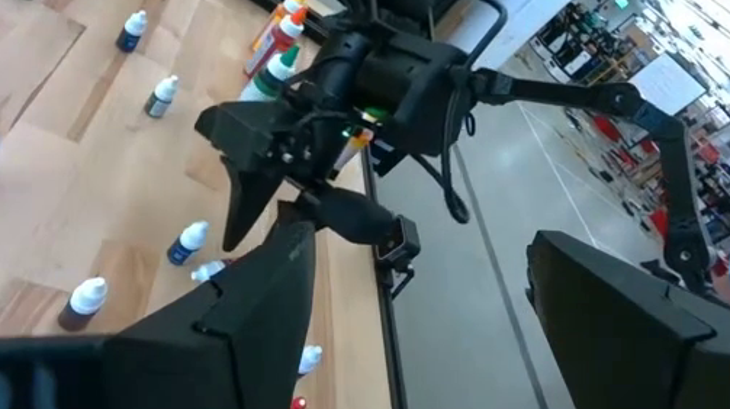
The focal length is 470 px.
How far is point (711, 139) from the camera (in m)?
4.130
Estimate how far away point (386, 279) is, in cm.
49.8
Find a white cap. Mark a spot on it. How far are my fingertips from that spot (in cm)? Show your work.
Where the fingertips would meet: at (427, 245), depth ≈ 11.0 cm
White cap: at (87, 298), depth ≈ 27.8 cm
Ahead = object depth - fingertip depth = 27.8 - 11.0 = 16.8 cm
Right of the fingertips ≈ -18.7 cm
Down from the fingertips ≈ 6.2 cm
Straight-line distance = sqrt(ahead^2 + right^2 + down^2) = sqrt(16.8^2 + (-18.7)^2 + 6.2^2) = 25.9 cm
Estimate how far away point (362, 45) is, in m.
0.334
